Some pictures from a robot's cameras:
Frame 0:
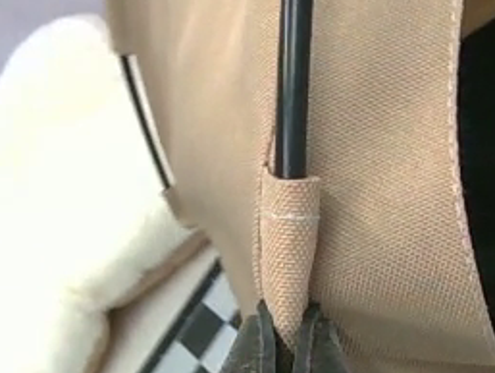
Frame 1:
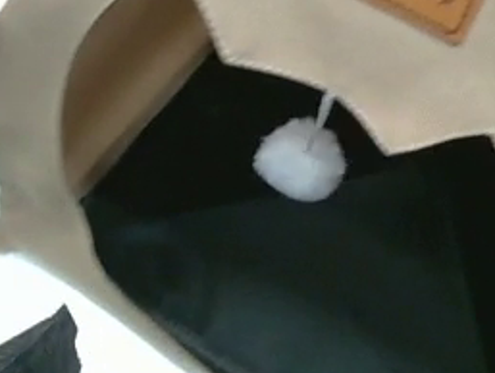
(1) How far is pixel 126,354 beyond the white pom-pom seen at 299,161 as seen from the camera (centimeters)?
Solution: Looks like 10cm.
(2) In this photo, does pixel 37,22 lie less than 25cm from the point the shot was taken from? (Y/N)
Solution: N.
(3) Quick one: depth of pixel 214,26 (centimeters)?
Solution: Around 27cm.
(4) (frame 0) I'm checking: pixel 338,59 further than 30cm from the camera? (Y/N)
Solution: N.
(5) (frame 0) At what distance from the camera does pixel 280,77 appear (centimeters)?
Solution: Looks like 14cm.
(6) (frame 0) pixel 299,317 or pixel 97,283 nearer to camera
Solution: Looks like pixel 299,317.
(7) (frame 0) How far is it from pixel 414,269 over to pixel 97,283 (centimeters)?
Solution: About 49cm, straight-line.
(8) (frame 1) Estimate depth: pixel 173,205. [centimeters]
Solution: Depth: 50cm.
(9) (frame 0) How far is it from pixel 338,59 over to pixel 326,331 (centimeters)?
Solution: Roughly 5cm in a straight line.
